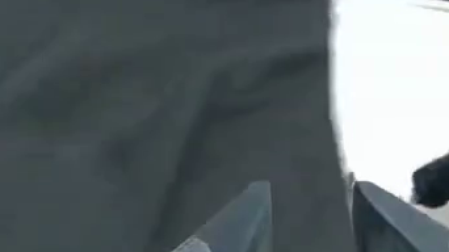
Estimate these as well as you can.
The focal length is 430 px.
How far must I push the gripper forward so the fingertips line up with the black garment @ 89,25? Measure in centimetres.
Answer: About 23 cm
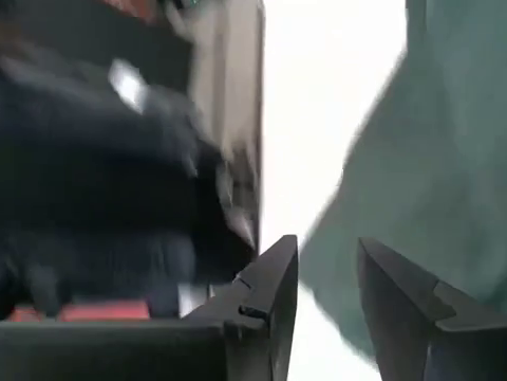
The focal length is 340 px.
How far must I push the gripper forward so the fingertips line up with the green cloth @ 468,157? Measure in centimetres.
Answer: About 14 cm
